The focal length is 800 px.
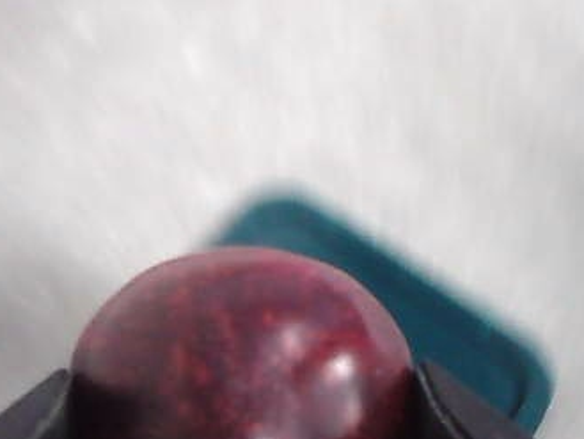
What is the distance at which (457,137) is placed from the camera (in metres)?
0.442

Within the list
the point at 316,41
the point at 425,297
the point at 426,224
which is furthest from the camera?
the point at 316,41

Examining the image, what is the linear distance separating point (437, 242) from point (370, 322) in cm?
29.1

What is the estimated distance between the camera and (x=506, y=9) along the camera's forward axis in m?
0.497

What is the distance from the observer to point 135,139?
1.391 ft

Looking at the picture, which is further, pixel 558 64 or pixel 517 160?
pixel 558 64

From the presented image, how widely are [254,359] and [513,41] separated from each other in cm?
41.7

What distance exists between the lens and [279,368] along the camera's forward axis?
0.108 m

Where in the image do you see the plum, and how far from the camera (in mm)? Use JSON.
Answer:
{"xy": [244, 436], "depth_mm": 105}

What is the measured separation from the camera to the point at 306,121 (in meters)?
0.440

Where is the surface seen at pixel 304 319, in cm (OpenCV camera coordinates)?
(0.2, 1.4, 11.3)

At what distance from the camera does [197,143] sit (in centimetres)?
42.7

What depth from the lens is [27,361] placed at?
0.356 meters

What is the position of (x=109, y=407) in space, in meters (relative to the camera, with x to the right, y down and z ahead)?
(-0.025, 0.026, 0.111)

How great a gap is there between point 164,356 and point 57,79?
0.363 metres

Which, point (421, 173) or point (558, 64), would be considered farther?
point (558, 64)

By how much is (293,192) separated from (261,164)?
0.026m

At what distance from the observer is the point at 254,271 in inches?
4.70
